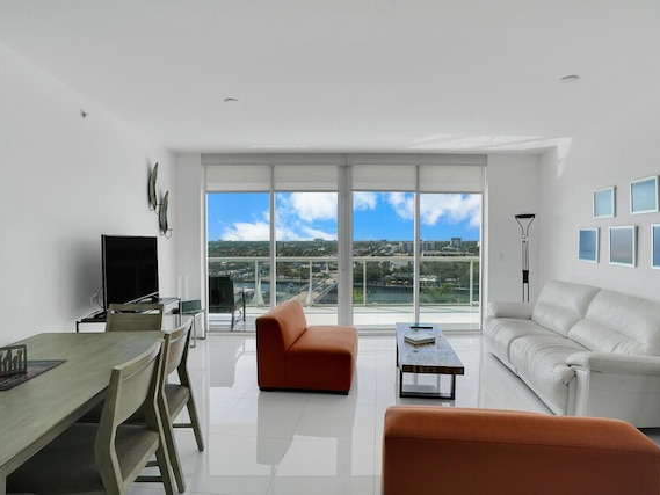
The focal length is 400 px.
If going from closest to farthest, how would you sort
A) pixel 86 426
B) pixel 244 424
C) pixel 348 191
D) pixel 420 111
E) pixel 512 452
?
pixel 512 452
pixel 86 426
pixel 244 424
pixel 420 111
pixel 348 191

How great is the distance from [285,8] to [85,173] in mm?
2518

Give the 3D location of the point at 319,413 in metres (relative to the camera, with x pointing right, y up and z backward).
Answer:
(-0.09, -1.35, -3.26)

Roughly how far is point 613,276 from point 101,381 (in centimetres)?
468

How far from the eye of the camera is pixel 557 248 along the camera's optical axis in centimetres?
550

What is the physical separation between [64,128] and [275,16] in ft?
7.20

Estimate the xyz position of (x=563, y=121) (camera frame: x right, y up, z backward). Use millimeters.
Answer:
(2517, 1365, -4317)

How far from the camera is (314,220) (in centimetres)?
602

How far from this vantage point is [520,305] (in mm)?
5020

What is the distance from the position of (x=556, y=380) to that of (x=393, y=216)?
11.3 feet

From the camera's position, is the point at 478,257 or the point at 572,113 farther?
the point at 478,257

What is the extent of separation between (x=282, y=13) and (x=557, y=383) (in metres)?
3.15

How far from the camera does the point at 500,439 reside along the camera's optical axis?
133 cm

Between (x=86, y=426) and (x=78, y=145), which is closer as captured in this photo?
(x=86, y=426)

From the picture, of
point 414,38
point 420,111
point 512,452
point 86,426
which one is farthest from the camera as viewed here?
point 420,111

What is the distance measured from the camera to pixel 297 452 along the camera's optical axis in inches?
104

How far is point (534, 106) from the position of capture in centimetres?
383

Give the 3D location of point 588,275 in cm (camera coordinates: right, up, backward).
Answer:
(304, -33, -469)

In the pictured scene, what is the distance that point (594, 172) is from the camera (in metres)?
4.59

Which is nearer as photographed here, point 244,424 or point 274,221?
point 244,424

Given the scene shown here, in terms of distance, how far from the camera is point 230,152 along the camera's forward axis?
589 cm

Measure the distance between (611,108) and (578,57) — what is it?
5.01 feet

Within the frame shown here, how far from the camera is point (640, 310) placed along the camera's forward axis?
3358 mm
